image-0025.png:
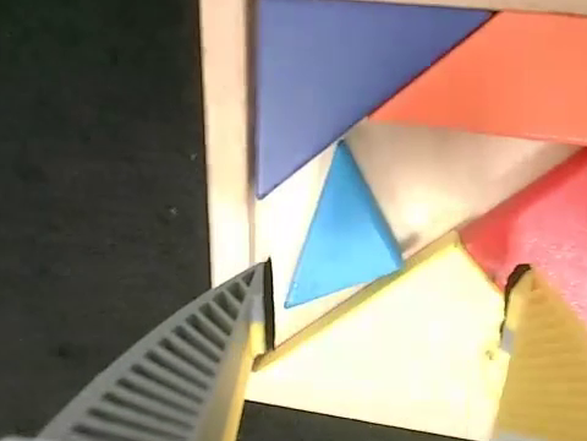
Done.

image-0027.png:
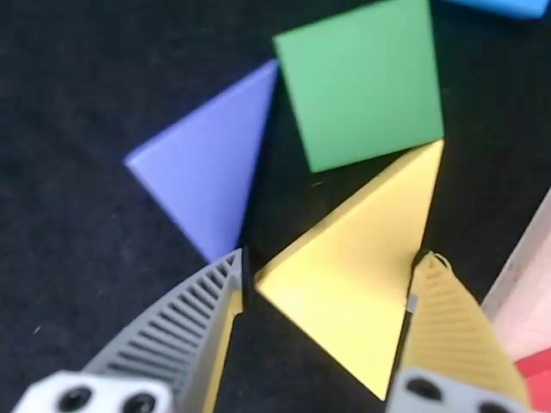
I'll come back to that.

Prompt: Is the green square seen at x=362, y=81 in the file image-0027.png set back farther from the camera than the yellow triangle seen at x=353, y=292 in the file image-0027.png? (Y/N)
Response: N

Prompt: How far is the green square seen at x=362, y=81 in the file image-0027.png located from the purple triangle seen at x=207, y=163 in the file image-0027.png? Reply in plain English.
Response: The real-world distance between the green square seen at x=362, y=81 in the file image-0027.png and the purple triangle seen at x=207, y=163 in the file image-0027.png is approximately 4.5 centimetres.

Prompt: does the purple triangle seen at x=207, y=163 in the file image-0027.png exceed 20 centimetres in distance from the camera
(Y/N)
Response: N

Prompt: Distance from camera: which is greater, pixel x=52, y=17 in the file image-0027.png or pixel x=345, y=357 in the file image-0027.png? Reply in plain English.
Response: Measured from the camera, the farther of pixel x=52, y=17 in the file image-0027.png and pixel x=345, y=357 in the file image-0027.png is pixel x=345, y=357 in the file image-0027.png.

